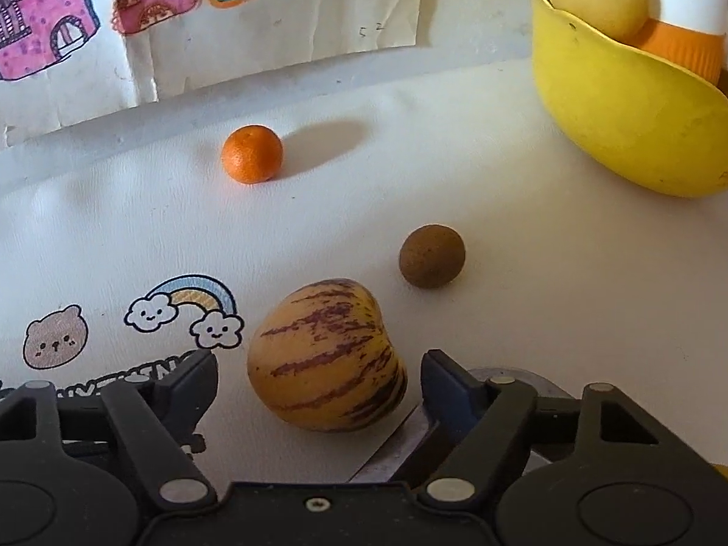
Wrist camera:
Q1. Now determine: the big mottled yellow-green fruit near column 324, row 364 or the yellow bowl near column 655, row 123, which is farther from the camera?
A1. yellow bowl

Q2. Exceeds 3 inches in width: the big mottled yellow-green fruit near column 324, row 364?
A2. No

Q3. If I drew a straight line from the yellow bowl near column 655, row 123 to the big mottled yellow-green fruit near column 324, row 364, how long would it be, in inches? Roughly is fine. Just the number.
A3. 8

